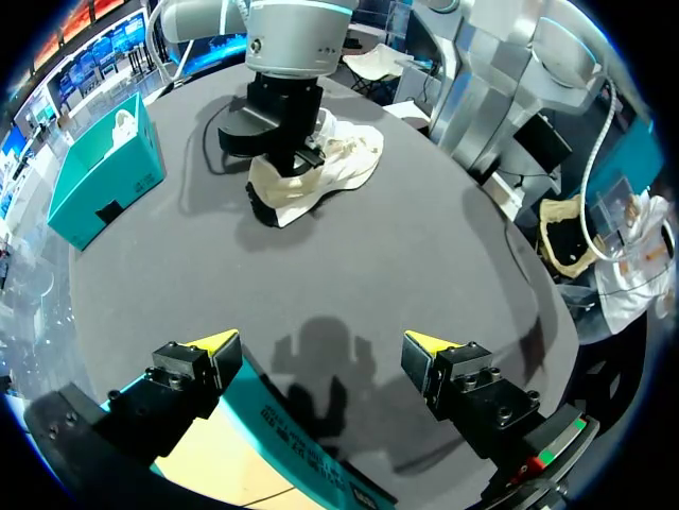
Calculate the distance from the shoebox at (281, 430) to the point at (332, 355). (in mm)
129 millimeters

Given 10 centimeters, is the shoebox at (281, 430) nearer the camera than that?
No

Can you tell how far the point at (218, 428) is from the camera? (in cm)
12.0 centimeters

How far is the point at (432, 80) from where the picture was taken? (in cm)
85.0 centimeters

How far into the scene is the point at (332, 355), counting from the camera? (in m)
0.283 meters

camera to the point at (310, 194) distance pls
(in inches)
13.5 inches

